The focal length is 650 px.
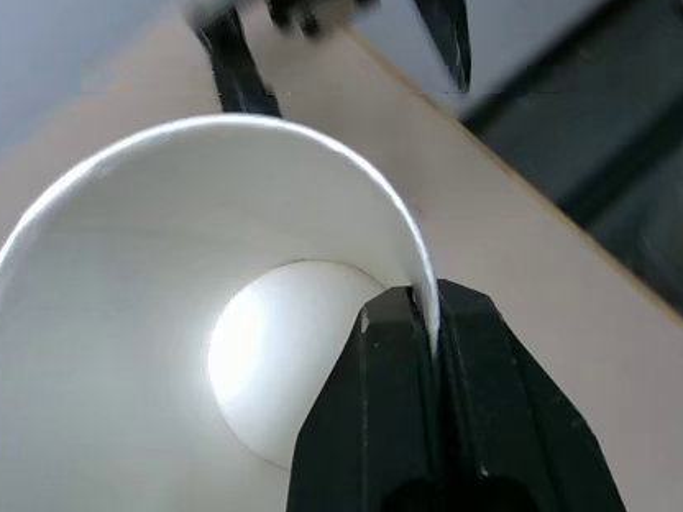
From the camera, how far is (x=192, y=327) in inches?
5.58

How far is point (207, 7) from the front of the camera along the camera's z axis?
26.5cm

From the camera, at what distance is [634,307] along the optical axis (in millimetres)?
308

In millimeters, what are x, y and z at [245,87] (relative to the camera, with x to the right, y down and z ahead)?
(-38, -66, 250)

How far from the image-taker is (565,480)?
2.45 inches

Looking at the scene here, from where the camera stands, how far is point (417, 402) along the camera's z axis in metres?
0.07

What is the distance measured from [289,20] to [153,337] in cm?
17.1

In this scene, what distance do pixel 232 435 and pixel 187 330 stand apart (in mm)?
26

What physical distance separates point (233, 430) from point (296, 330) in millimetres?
27

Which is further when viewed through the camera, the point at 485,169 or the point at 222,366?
the point at 485,169

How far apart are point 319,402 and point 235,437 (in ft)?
0.27

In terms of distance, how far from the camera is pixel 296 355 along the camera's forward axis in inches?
5.76

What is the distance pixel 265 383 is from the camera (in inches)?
5.82

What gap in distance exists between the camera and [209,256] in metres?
0.13

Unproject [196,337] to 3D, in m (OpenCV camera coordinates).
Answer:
(-0.032, 0.018, 0.143)

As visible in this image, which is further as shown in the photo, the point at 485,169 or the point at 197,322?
the point at 485,169

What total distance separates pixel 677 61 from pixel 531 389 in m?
1.05

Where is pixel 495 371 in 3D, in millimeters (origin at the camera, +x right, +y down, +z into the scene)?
(16, 12, 70)

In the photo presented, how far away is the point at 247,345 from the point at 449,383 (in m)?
0.08

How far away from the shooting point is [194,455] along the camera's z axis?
0.437 ft
